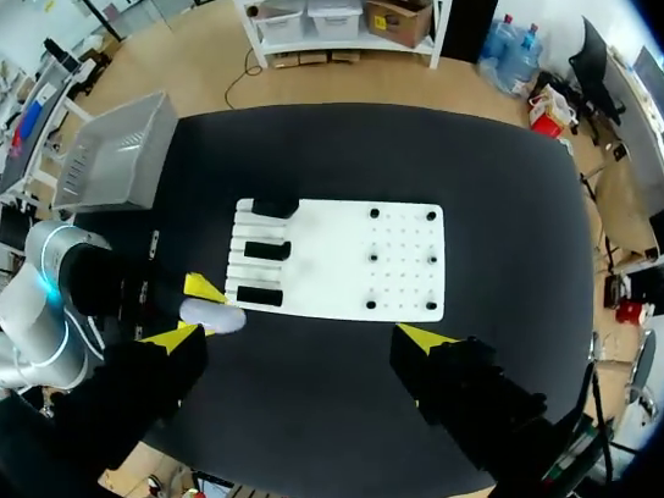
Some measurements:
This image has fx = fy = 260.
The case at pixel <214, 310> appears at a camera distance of 7.2 inches.
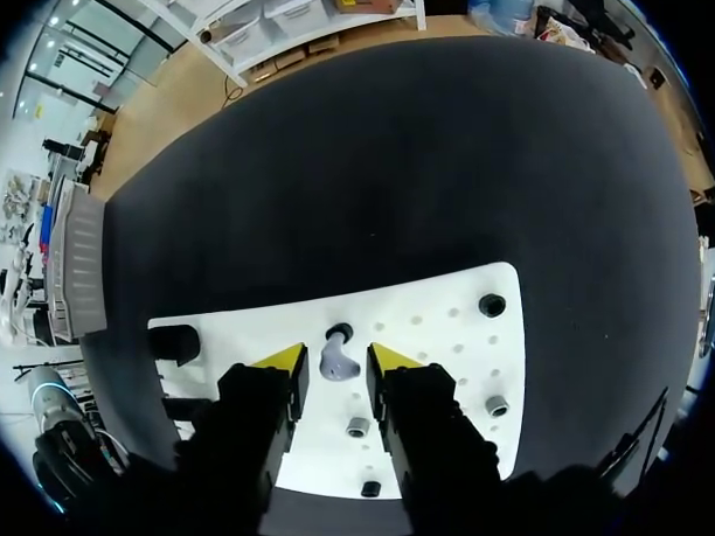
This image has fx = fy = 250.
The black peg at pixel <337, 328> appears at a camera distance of 4.8 inches.
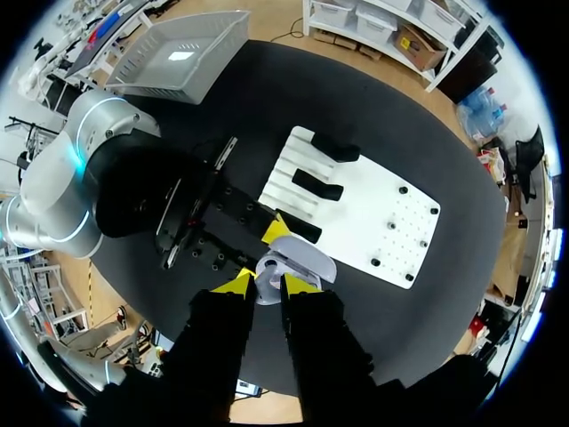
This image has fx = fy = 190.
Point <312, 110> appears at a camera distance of 10.9 inches.
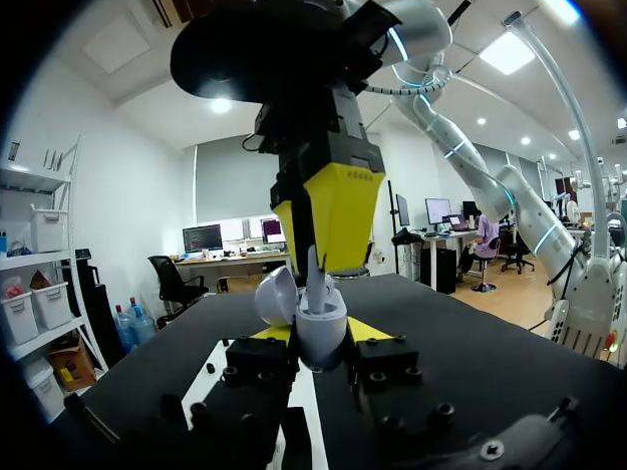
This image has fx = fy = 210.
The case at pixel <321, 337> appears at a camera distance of 3.3 inches.
